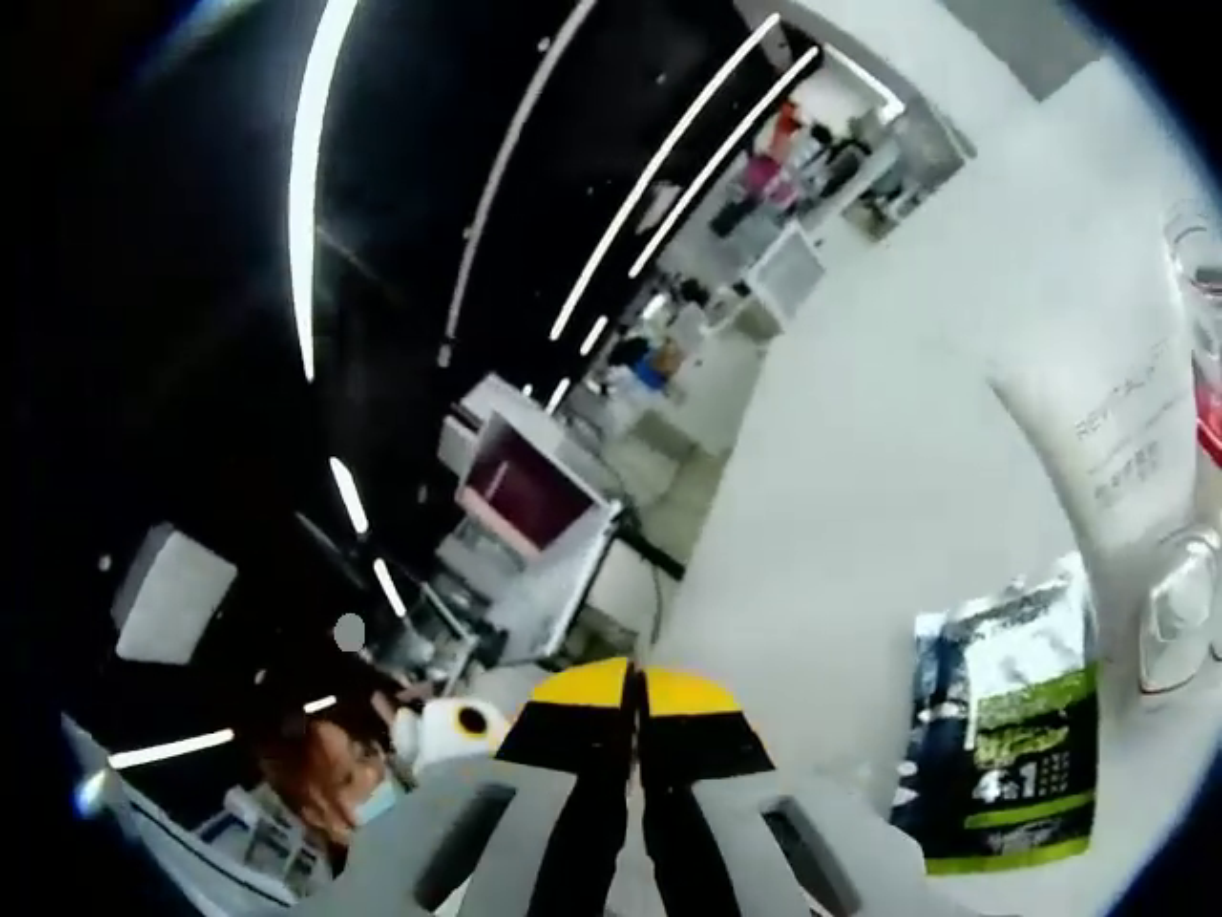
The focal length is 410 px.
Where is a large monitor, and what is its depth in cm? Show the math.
Pixel: (516, 491)
Opposite edges: (474, 456), (565, 529)
Size in pixels = √((565 - 474)² + (529 - 456)²) = 117 px
Actual size ≈ 21.0 cm
Distance from the camera = focal length · actual size / size in pixels = 410 · 21.0 / 117 = 73.6 cm
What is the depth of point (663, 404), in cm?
291.3
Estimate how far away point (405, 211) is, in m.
1.944
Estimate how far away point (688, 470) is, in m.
3.634
